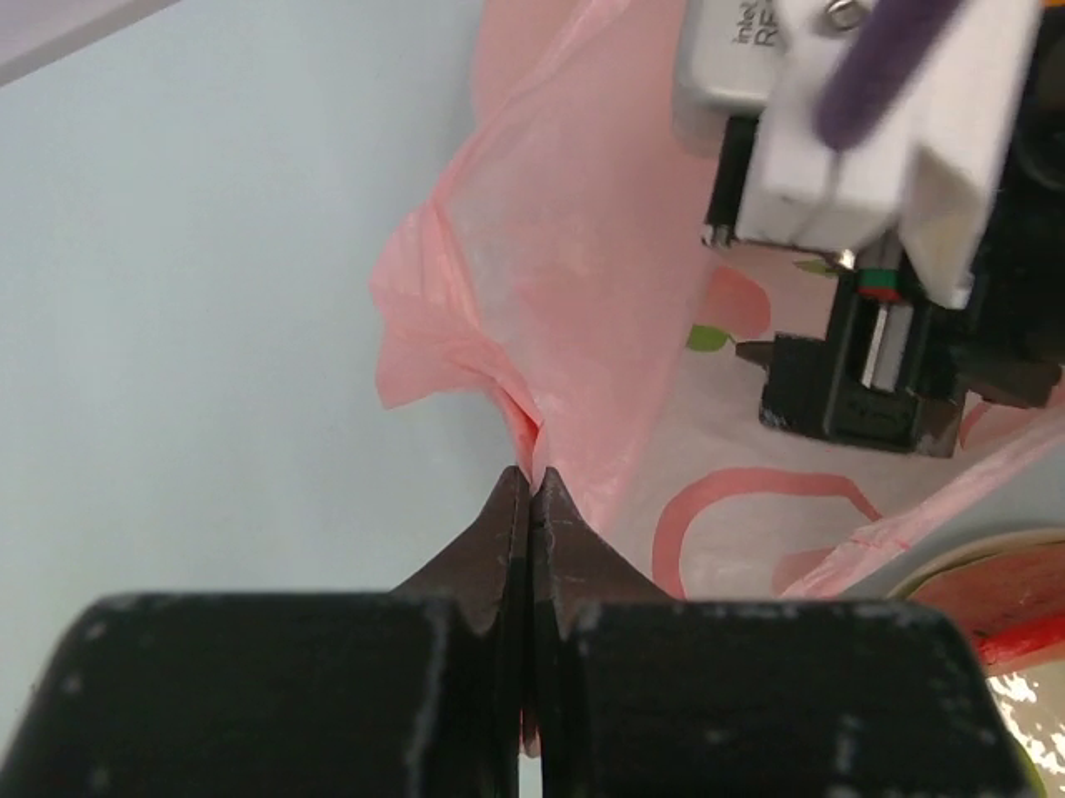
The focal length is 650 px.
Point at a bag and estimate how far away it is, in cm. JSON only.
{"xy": [734, 499], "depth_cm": 32.3}
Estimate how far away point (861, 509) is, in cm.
31.2
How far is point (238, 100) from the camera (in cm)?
40.5
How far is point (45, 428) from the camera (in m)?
0.393
